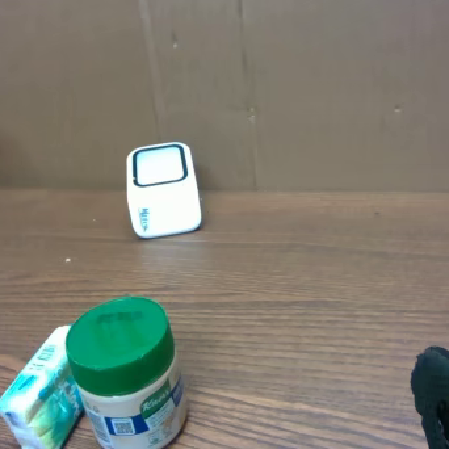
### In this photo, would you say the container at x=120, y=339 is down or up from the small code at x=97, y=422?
up

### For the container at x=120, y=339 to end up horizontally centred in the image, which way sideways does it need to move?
right

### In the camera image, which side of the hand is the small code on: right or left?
left

